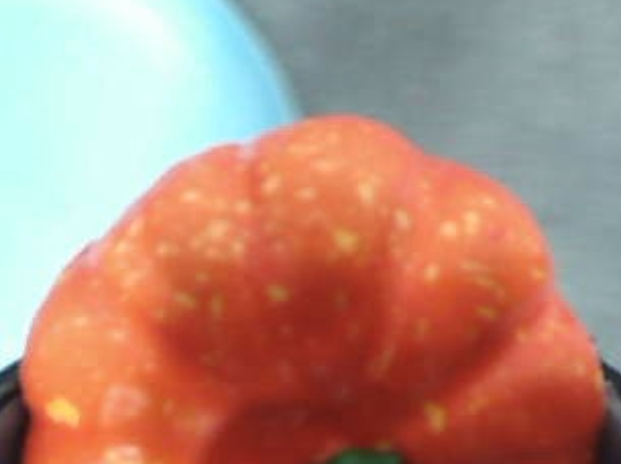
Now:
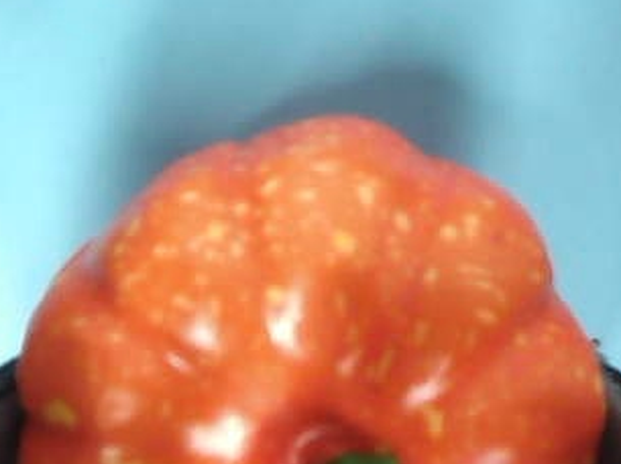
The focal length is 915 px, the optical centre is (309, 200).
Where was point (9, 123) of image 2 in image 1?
out of view
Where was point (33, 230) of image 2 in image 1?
out of view
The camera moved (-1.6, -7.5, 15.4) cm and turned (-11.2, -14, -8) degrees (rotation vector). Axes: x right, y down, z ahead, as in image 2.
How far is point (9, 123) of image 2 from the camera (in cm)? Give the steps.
Same point in image 1: out of view, so can't triangulate
Estimated depth ≈ 15.9 cm
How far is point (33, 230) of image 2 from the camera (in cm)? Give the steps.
Same point in image 1: out of view, so can't triangulate
Estimated depth ≈ 16.1 cm
